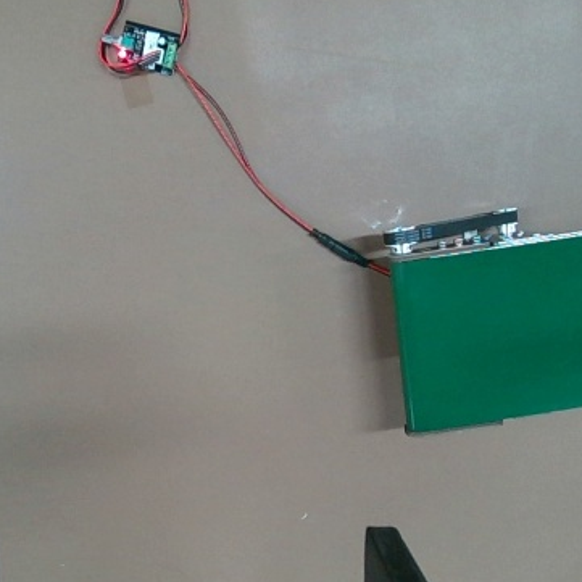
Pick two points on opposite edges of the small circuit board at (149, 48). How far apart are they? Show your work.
True size: about 4.8 cm
Endpoints: (122, 41), (177, 55)
Size in pixels = sqrt((177 - 122)^2 + (55 - 41)^2) = 57 px
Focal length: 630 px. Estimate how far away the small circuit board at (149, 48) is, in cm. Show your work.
Depth = focal length * true size / size in pixels = 630 * 4.8 / 57 = 53.1 cm
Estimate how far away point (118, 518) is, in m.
0.623
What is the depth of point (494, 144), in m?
0.559
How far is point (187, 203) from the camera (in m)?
0.569
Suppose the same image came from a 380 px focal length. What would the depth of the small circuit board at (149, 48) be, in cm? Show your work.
Depth = focal length * true size / size in pixels = 380 * 4.8 / 57 = 32.0 cm
